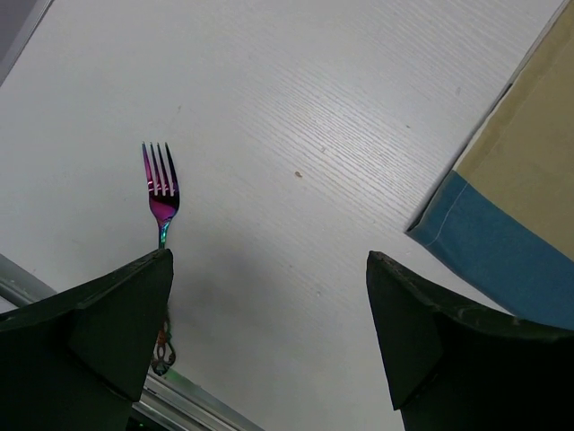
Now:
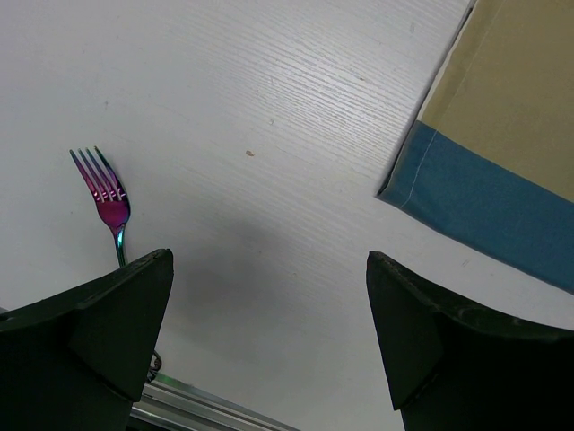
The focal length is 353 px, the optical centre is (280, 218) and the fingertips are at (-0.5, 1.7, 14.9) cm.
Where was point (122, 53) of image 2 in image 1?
[203, 68]
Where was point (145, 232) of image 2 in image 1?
[188, 230]
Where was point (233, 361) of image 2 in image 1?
[242, 367]
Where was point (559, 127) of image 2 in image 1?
out of view
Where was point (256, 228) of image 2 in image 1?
[291, 243]
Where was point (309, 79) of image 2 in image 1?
[362, 119]
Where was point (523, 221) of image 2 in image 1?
[536, 277]
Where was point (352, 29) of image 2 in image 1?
[405, 83]
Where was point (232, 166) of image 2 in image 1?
[280, 183]
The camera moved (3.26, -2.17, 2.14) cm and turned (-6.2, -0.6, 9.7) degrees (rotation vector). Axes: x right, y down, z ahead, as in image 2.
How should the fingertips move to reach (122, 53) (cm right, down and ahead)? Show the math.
Same point in image 1: (203, 68)
Lens distortion: small
Corrected for the turn = (203, 68) rotated by (6.2, 0.6, -9.7) degrees = (174, 37)
Disparity in x = 174 - 122 = 52 px
Pixels from centre = 174 - 280 = -106 px
Depth = (focal length · move right - pixels from centre · move ahead) / disparity = (353 · 3.26 - (-106) · 2.14) / 52 = (1150.78 - (-226.84)) / 52 = 1377.62 / 52 = 26.5 cm
Right of the camera ≈ -12.0 cm
Down from the camera ≈ -12.6 cm
Offset = (right, down, depth) - fingertips = (-12.0, -12.6, 26.5) - (-0.5, 1.7, 14.9) = (-11.5, -14.3, 11.6) cm
Between the fingers? no
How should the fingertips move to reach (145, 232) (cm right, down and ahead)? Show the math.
Same point in image 1: (188, 230)
Lens distortion: small
Corrected for the turn = (188, 230) rotated by (6.2, 0.6, -9.7) degrees = (192, 207)
Disparity in x = 192 - 145 = 47 px
Pixels from centre = 192 - 280 = -88 px
Depth = (focal length · move right - pixels from centre · move ahead) / disparity = (353 · 3.26 - (-88) · 2.14) / 47 = (1150.78 - (-188.32)) / 47 = 1339.1 / 47 = 28.5 cm
Right of the camera = (x - centre x) · depth / focal length = (145 - 280) · 28.5 / 353 = -10.9 cm
Down from the camera = (y - centre y) · depth / focal length = (232 - 218) · 28.5 / 353 = 1.1 cm
Offset = (right, down, depth) - fingertips = (-10.9, 1.1, 28.5) - (-0.5, 1.7, 14.9) = (-10.4, -0.6, 13.6) cm
Between the fingers? no
